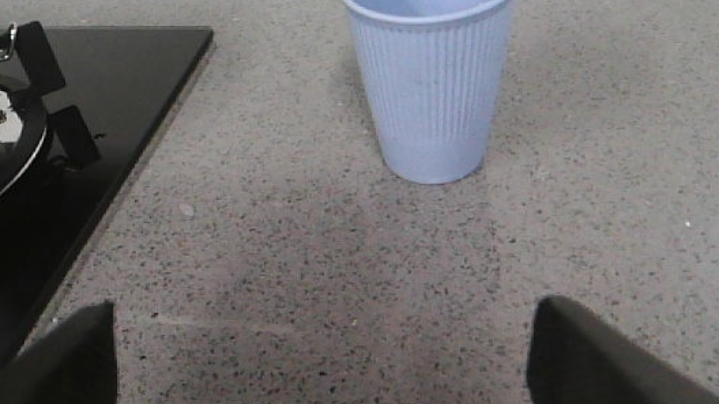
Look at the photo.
Determine whether the pale blue ribbed cup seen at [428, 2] is within 0.6 meters of the end-effector fingertips. yes
